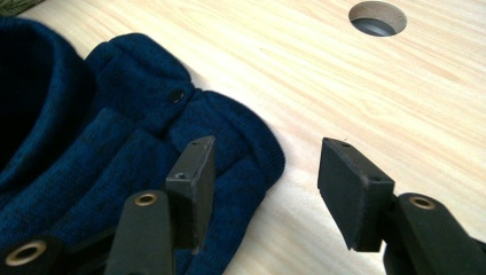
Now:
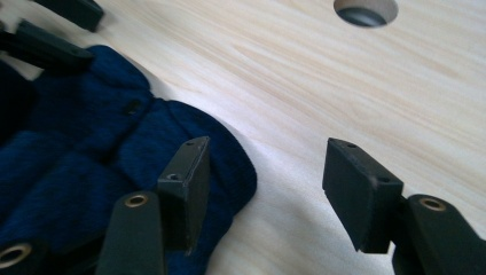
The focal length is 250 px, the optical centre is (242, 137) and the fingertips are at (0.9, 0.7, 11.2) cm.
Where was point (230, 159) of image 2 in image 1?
[265, 144]
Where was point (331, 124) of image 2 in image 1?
[346, 118]
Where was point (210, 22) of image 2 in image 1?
[237, 27]
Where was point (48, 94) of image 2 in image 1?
[103, 79]
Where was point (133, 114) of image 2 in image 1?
[177, 102]
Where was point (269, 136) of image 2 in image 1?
[292, 127]
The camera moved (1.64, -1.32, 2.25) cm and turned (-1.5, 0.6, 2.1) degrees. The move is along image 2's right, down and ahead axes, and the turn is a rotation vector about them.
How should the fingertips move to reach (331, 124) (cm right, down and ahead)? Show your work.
Same point in image 1: (346, 118)
Lens distortion: small
With the camera's turn undone = (346, 118) rotated by (1.5, -0.6, -2.1) degrees = (342, 108)
Disparity in y = 108 - 124 = -16 px
Pixels from centre = 108 - 137 = -29 px
Depth = (focal length · move down - pixels from centre · move ahead) / disparity = (250 · (-1.32) - (-29) · 2.25) / (-16) = (-330 - (-65.25)) / (-16) = -264.75 / (-16) = 16.5 cm
Right of the camera = (x - centre x) · depth / focal length = (331 - 242) · 16.5 / 250 = 5.9 cm
Down from the camera = (y - centre y) · depth / focal length = (124 - 137) · 16.5 / 250 = -0.9 cm
Offset = (right, down, depth) - fingertips = (5.9, -0.9, 16.5) - (0.9, 0.7, 11.2) = (5.0, -1.6, 5.3) cm
Between the fingers? no
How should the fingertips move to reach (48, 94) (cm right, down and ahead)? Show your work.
Same point in image 1: (103, 79)
Lens distortion: small
With the camera's turn undone = (103, 79) rotated by (1.5, -0.6, -2.1) degrees = (96, 77)
Disparity in x = 96 - 48 = 48 px
Pixels from centre = 96 - 242 = -146 px
Depth = (focal length · move right - pixels from centre · move ahead) / disparity = (250 · 1.64 - (-146) · 2.25) / 48 = (410 - (-328.5)) / 48 = 738.5 / 48 = 15.4 cm
Right of the camera ≈ -12.1 cm
Down from the camera ≈ -2.7 cm
Offset = (right, down, depth) - fingertips = (-12.1, -2.7, 15.4) - (0.9, 0.7, 11.2) = (-13.0, -3.4, 4.2) cm
Between the fingers? no
